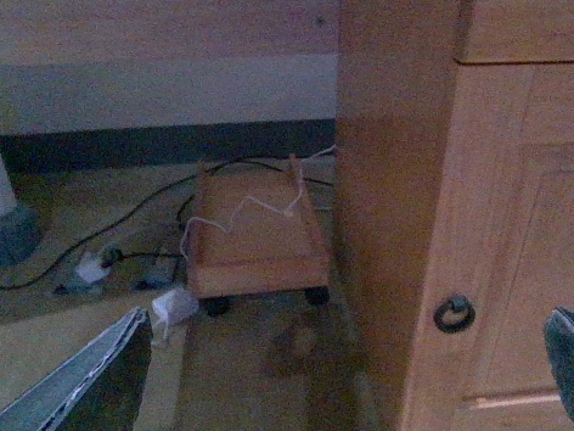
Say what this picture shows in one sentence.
A dim view of a floor beside a wooden cabinet, with a low wooden cart on dark wheels and some cables lying around it.

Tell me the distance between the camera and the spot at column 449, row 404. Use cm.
52.0

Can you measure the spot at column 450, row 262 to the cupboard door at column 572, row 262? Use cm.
11.2

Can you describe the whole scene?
The photo shows a dimly lit corner of a room with a wooden cabinet on the right that has a dark ring handle. Next to it, a low wooden tray on wheels sits on the floor near the wall, with black and white cables running over and around it. Parts of what look like gripper fingers show at the lower left and right edges.

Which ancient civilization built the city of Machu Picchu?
Machu Picchu was built by the Inca.

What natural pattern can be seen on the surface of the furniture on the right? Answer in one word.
Woodgrain

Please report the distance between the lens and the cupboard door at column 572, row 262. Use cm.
42.2

